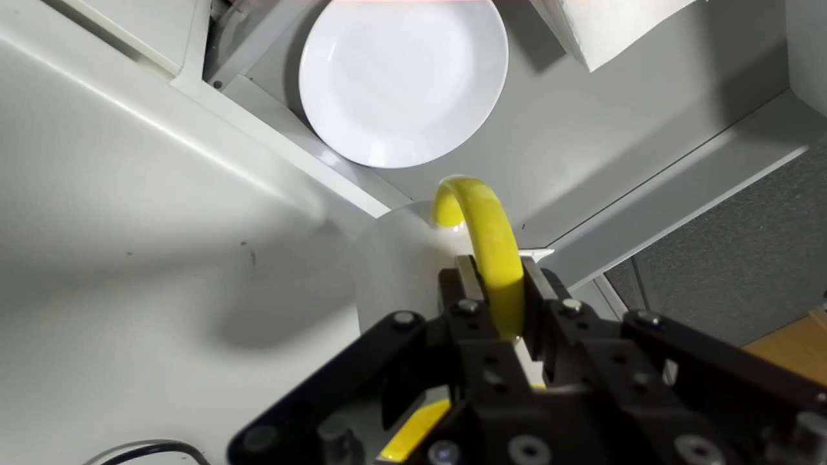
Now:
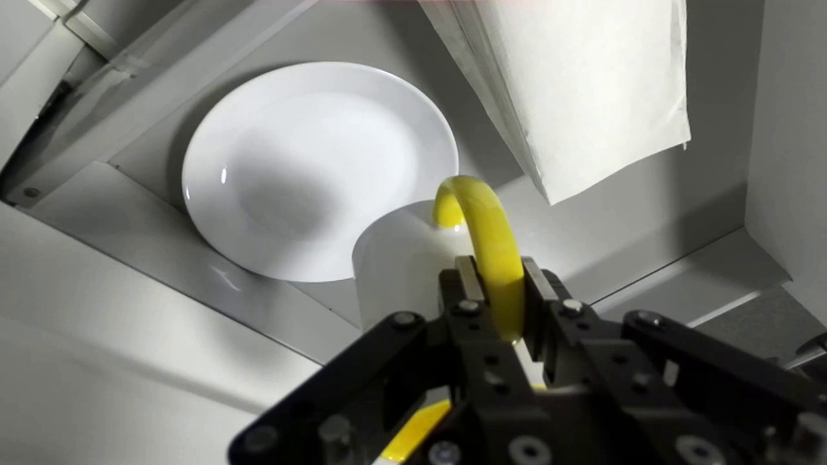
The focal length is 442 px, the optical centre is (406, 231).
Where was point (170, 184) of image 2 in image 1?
[287, 91]
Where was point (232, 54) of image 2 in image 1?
out of view
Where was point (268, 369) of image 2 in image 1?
[382, 207]
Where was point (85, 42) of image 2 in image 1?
out of view
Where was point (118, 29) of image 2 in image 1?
out of view
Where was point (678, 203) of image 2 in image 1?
[718, 68]
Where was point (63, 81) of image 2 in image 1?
[210, 16]
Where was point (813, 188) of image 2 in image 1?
out of view
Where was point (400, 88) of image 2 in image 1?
out of view
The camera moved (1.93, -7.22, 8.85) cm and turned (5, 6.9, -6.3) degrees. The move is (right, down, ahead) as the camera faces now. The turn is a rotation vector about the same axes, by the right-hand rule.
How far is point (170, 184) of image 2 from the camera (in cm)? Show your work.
Same point in image 1: (287, 91)
Lens distortion: small
Without the rotation = (287, 91) rotated by (-5, -6.9, 6.3) degrees = (246, 113)
Parallax in x = 246 - 170 = 76 px
Pixels from centre = 246 - 406 = -160 px
Depth = (focal length * move right - pixels from centre * move ahead) / parallax = (442 * 1.93 - (-160) * 8.85) / 76 = (853.06 - (-1416)) / 76 = 2269.06 / 76 = 29.9 cm
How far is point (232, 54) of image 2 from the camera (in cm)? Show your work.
Same point in image 1: out of view, so can't triangulate
Depth: about 18.8 cm
